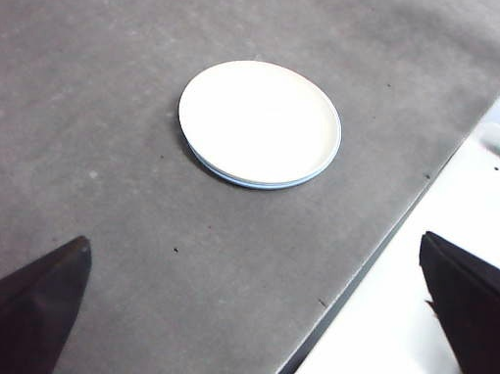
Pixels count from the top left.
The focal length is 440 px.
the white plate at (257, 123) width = 20.4 centimeters
